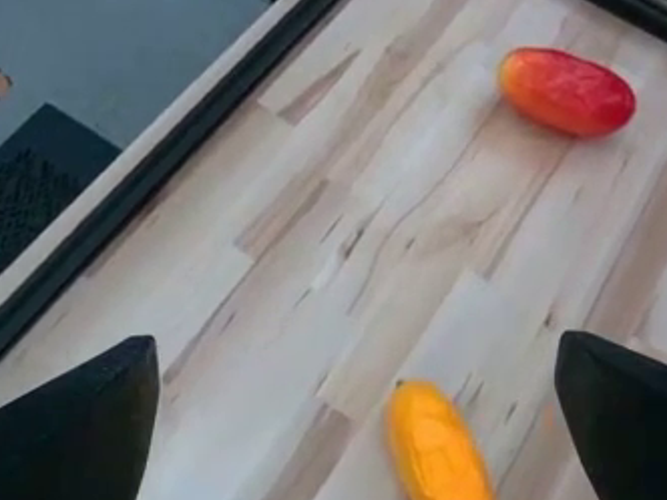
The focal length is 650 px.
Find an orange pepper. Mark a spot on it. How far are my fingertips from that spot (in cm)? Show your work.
Where the fingertips would meet: pixel (358, 365), depth ≈ 11.0 cm
Orange pepper: pixel (440, 472), depth ≈ 39.5 cm
Forward = object depth - fingertip depth = 39.5 - 11.0 = 28.5 cm
Right of the fingertips ≈ 7.7 cm
Down from the fingertips ≈ 11.5 cm
Distance = √(forward² + right² + down²) = √(28.5² + 7.7² + 11.5²) = 31.7 cm
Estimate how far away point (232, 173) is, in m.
0.527
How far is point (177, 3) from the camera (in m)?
1.766
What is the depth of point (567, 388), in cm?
10.5
